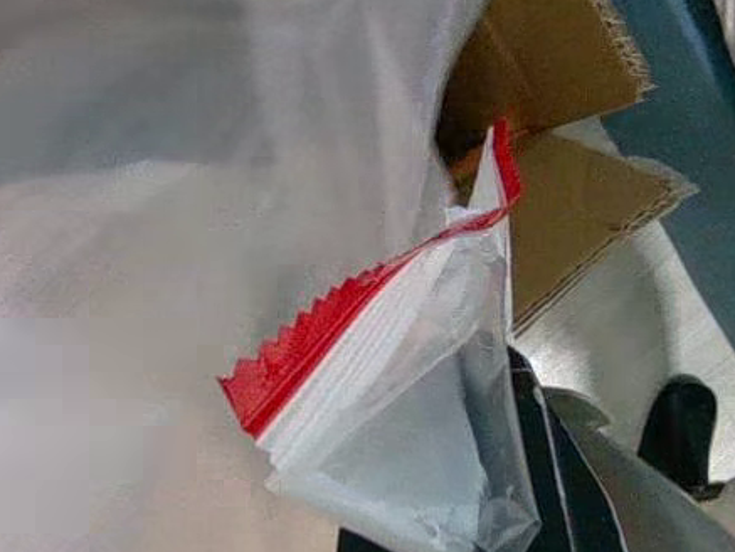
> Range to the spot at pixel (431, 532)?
6.5 cm.
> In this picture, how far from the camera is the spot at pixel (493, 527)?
6.7 cm.
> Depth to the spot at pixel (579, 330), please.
68.1 cm.
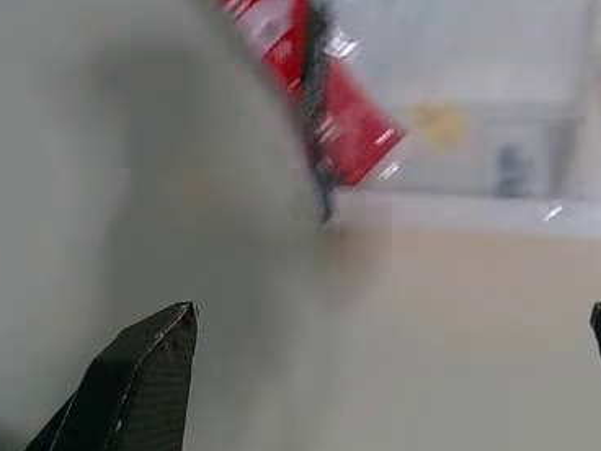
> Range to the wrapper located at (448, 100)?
22.2 cm.
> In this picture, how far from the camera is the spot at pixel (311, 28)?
22.5 cm.
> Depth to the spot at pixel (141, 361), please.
8.6 cm.
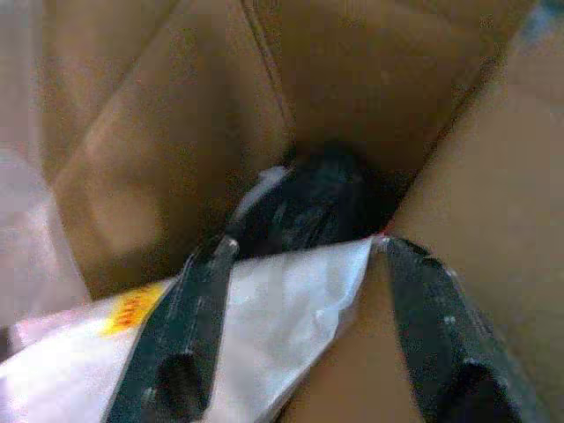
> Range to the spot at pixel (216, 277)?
8.5 cm.
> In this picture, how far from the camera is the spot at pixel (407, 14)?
17.3 cm.
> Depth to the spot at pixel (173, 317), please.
7.2 cm.
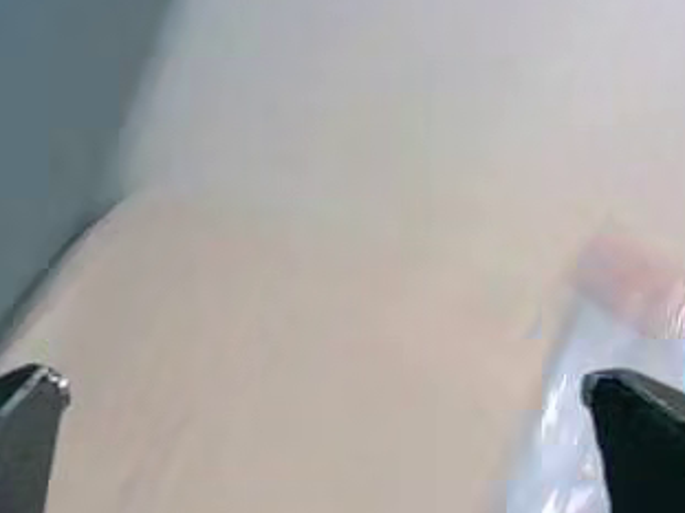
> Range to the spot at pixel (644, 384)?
10.7 cm.
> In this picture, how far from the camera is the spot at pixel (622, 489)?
10.3 cm.
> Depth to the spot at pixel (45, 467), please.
9.6 cm.
